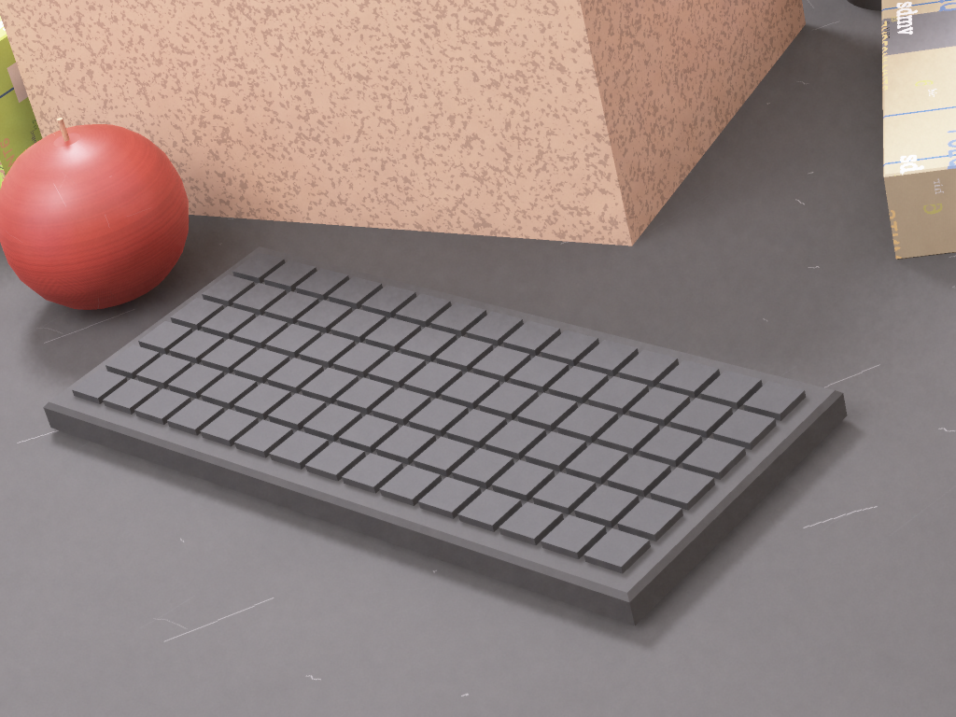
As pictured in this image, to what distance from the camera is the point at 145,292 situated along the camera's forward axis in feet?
3.61

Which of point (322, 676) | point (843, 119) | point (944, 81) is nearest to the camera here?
point (322, 676)

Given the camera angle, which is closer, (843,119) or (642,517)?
(642,517)

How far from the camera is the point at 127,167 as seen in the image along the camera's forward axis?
42.26 inches

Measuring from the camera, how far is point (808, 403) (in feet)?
2.98

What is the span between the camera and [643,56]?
1.05m

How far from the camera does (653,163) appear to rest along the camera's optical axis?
107.0cm

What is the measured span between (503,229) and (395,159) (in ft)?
0.18

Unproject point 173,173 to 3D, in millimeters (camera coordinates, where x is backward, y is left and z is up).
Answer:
(-1095, 131, 80)

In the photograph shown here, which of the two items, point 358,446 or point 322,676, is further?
point 358,446

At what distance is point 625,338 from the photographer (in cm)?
97.3

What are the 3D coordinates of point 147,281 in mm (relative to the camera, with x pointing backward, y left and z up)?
(-1089, 142, 33)

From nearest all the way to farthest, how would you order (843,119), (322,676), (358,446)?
(322,676) → (358,446) → (843,119)

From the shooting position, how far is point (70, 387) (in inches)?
40.66

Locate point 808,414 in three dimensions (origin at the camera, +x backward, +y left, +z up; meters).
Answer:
(-0.903, -0.118, -0.020)

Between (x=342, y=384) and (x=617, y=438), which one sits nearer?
(x=617, y=438)

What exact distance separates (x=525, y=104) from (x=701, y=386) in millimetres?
173

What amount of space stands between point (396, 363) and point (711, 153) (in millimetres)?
204

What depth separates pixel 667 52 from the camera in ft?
3.52

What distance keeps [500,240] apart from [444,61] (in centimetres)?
8.5

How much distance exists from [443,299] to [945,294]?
0.20 m

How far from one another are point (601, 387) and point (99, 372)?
21.9 cm

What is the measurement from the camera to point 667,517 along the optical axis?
34.06 inches
